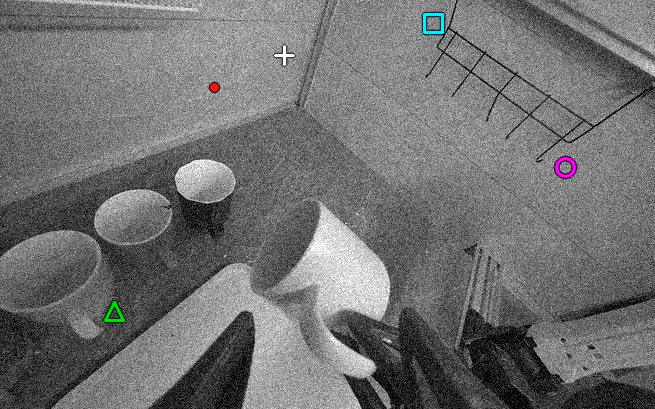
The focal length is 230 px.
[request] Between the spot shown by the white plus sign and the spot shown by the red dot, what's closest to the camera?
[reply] the spot shown by the red dot
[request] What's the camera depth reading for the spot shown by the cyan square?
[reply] 53.1 cm
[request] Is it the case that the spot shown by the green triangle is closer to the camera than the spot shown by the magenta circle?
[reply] yes
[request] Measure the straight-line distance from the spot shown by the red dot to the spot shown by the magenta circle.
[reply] 80.8 cm
